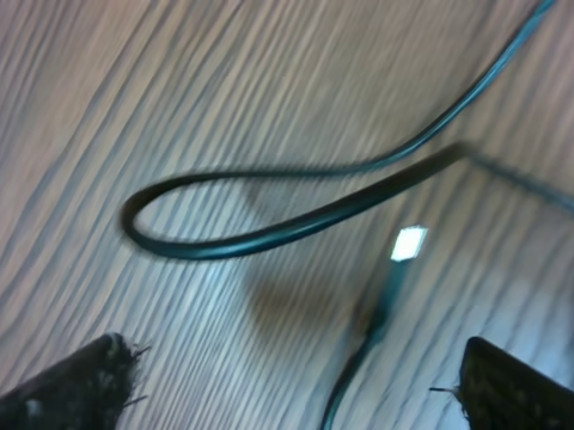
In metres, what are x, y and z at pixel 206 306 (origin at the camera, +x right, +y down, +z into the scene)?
(-0.036, 0.041, 0.175)

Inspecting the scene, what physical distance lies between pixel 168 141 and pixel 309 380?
12.3 centimetres

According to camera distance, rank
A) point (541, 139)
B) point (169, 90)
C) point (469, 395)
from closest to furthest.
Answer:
1. point (469, 395)
2. point (541, 139)
3. point (169, 90)

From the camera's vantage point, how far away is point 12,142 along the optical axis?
189 mm

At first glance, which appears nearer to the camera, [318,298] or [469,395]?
[469,395]

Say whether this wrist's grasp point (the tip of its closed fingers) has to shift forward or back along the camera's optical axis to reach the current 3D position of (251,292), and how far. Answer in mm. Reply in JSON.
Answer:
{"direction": "forward", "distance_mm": 77}

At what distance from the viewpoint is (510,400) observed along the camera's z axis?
0.231 ft

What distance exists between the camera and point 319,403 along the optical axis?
167 millimetres

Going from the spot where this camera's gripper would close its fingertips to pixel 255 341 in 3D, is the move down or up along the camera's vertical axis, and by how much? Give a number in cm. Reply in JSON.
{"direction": "down", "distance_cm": 2.1}

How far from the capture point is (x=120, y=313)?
0.590 feet

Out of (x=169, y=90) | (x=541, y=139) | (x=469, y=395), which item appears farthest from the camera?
(x=169, y=90)

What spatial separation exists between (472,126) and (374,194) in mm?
50

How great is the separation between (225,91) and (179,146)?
0.105ft

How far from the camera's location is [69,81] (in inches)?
7.30

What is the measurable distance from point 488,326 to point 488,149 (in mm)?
74

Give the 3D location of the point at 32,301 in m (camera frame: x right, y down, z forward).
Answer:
(-0.119, 0.041, 0.186)

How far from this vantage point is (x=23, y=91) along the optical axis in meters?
0.19

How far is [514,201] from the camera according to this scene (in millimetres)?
157

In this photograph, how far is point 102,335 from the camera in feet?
0.59

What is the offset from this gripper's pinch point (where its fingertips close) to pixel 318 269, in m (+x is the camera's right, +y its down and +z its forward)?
(0.010, -0.011, 0.073)

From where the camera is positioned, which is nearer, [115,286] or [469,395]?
[469,395]

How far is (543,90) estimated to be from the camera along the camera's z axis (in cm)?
15.6

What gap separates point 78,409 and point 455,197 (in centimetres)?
14.7

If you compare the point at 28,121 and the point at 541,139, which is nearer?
the point at 541,139

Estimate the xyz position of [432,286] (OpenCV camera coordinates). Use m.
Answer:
(0.061, 0.030, 0.161)

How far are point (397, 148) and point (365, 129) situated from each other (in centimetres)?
1.6

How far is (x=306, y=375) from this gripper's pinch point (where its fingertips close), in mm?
81
